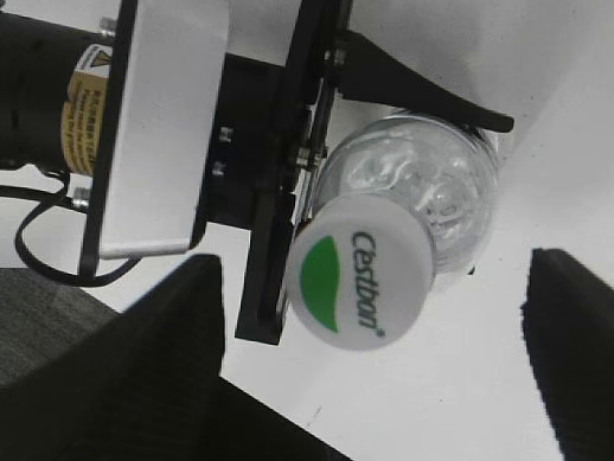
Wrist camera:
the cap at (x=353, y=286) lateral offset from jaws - left: 5mm
